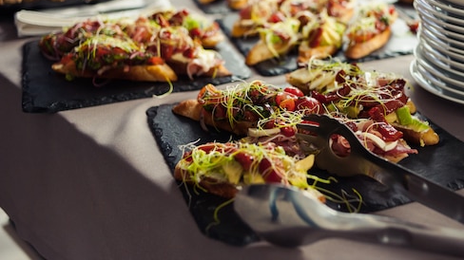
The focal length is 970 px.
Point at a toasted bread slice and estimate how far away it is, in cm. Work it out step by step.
Position in the image: (368, 46)
Edge pixels: (345, 55), (391, 33)
Span in the image = sqrt((391 - 345)^2 + (55 - 33)^2) = 51 px
True span: about 6.3 cm
Distance from the camera = focal length * true span / span in the image = 970 * 6.3 / 51 = 119.8 cm
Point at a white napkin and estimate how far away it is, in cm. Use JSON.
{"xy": [87, 11], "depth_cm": 138.4}
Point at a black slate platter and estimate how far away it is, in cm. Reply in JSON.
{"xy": [375, 195], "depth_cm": 87.8}
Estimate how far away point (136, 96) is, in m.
1.090
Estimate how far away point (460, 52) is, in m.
1.013
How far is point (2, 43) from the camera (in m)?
1.277
